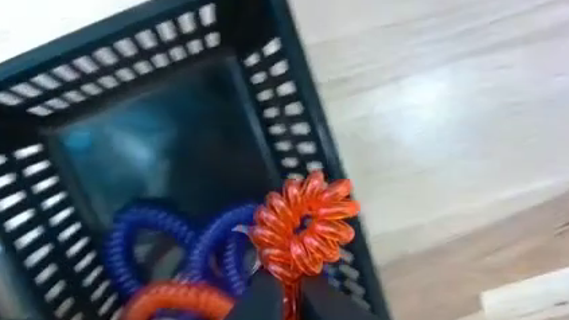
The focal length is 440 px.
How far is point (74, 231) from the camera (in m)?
0.177
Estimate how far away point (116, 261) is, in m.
0.186
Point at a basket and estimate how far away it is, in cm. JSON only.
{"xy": [183, 73], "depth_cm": 17.5}
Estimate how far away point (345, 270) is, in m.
0.160
